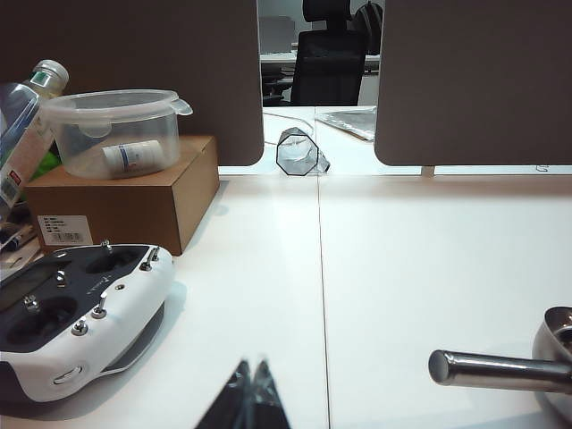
Question: Where in the image do you see a bottle, and how far from the camera (in mm)? Return JSON.
Answer: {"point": [22, 117], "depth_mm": 449}

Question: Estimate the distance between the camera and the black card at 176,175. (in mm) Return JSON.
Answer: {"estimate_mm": null}

Question: When you look at this picture and think about how far things are from the camera, which would you say is nearer, the spot at 497,289 or the white remote controller at 76,308? Return JSON.
Answer: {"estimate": "white remote controller at 76,308"}

Question: Does this frame include the cardboard box? Return JSON.
Answer: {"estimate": true}

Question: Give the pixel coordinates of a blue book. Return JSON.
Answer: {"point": null}

